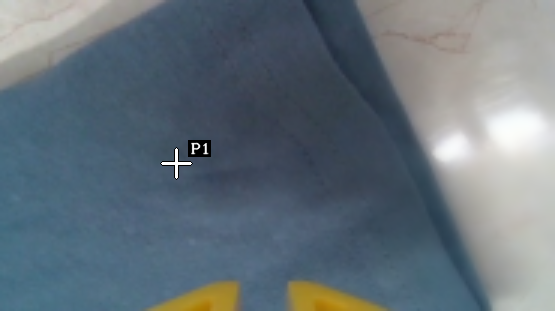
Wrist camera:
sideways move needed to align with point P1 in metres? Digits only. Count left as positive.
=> +0.021
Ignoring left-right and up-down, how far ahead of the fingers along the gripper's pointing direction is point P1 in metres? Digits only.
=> 0.032
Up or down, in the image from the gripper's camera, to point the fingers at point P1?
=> up
